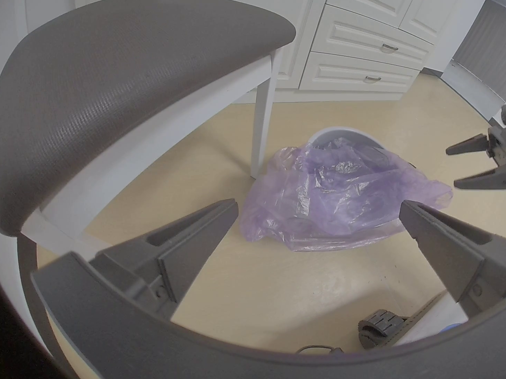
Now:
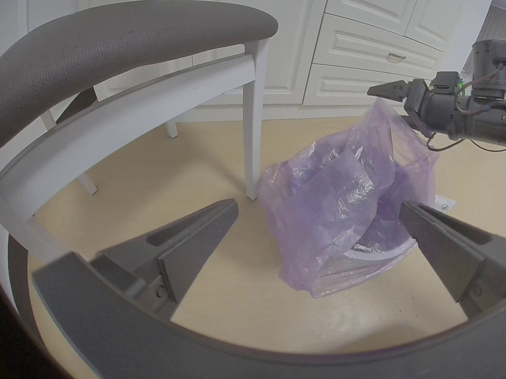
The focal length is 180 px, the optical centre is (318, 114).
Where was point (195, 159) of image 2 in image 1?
[198, 142]
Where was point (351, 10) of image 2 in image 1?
[351, 3]
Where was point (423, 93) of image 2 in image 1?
moved
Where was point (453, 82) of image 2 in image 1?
moved
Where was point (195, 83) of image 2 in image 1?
[227, 86]
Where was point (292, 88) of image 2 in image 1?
[289, 74]
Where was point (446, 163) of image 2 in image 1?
[429, 149]
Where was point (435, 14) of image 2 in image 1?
[430, 9]
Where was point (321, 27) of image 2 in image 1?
[321, 18]
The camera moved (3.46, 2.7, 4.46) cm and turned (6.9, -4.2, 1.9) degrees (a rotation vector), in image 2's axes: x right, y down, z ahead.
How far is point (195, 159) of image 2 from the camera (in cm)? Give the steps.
Same point in image 1: (198, 142)
Lens distortion: too large to triangulate
Depth by eye ≈ 48.3 cm
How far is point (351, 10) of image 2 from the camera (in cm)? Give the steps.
Same point in image 1: (351, 3)
Lens distortion: too large to triangulate
Depth by eye ≈ 56.0 cm
